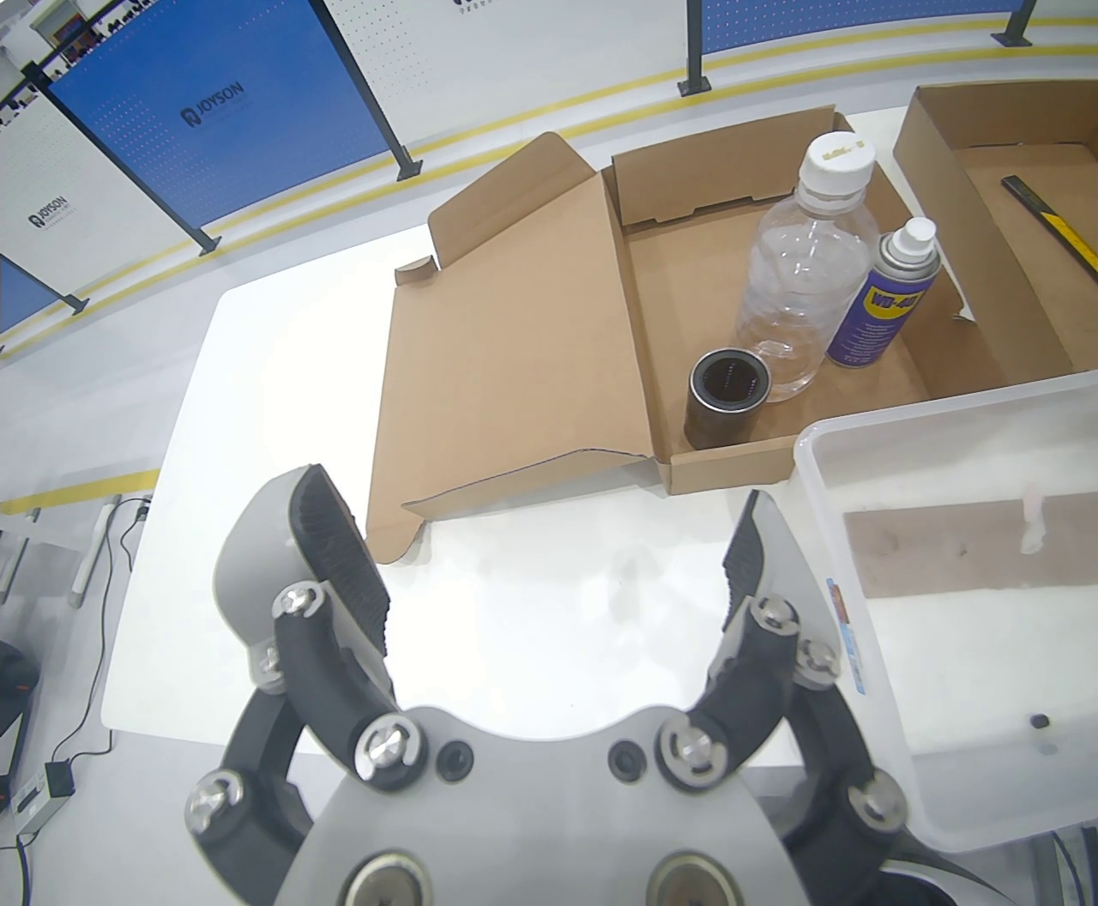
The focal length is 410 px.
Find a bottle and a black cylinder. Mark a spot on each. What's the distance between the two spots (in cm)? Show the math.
Bottle: at (817, 240), depth ≈ 20.3 cm
Black cylinder: at (730, 382), depth ≈ 28.4 cm
Gap in the image plane ≈ 5.7 cm
Depth gap = 28.4 - 20.3 = 8.1 cm
Total distance = sqrt(gap in the image plane^2 + depth gap^2) = sqrt(5.7^2 + 8.1^2) = 9.9 cm
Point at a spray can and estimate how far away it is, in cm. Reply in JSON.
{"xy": [909, 262], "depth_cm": 23.2}
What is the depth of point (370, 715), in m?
0.068
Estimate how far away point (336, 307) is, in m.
0.524
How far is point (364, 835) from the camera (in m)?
0.052
